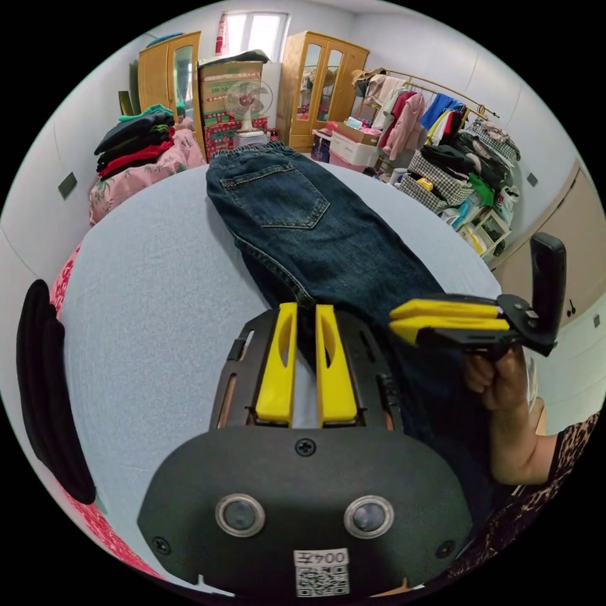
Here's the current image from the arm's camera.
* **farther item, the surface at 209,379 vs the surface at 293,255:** surface at 293,255
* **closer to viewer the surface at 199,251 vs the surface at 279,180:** surface at 199,251
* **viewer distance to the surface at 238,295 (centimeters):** 25.2
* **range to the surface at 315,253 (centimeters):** 26.8
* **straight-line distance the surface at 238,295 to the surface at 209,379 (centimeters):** 12.5
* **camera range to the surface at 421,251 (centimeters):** 34.9
